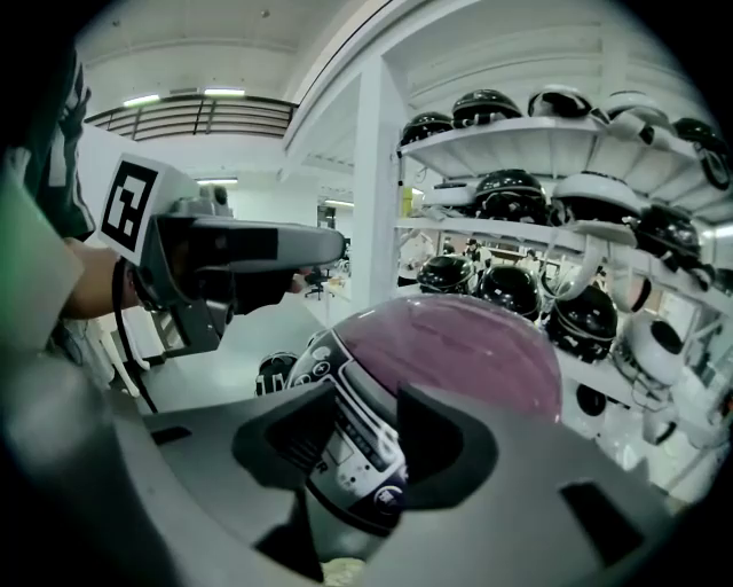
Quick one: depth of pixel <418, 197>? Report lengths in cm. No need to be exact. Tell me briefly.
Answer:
Looking through the camera, pixel <418, 197> is about 89 cm away.
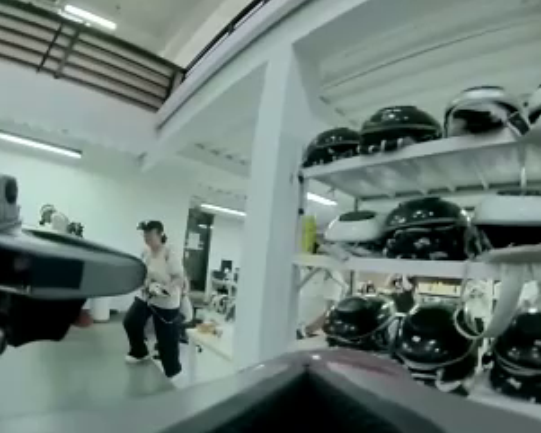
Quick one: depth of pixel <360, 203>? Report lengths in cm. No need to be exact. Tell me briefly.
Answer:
Looking through the camera, pixel <360, 203> is about 167 cm away.
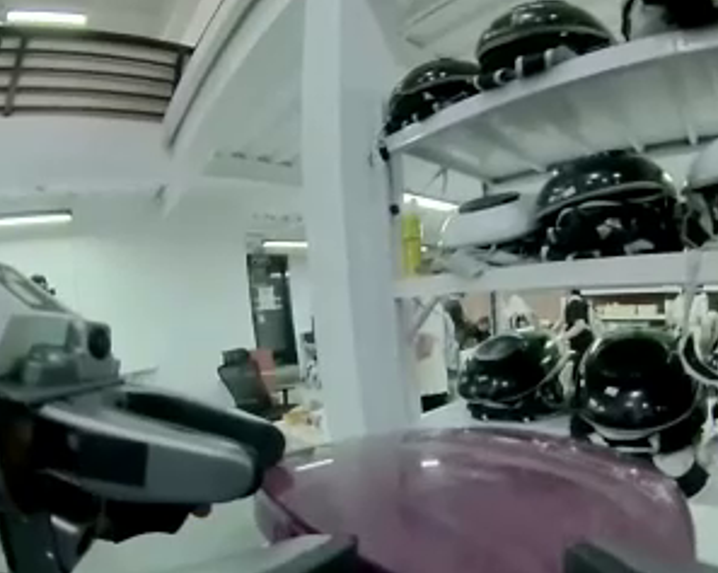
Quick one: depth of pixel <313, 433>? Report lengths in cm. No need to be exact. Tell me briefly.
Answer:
Looking through the camera, pixel <313, 433> is about 181 cm away.
